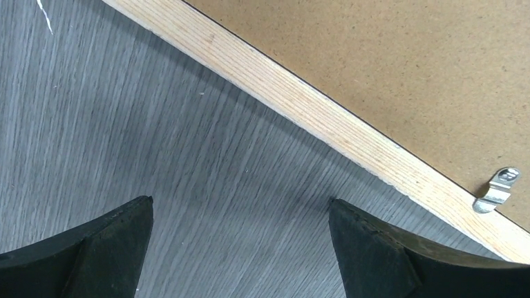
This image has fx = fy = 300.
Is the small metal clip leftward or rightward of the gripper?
right

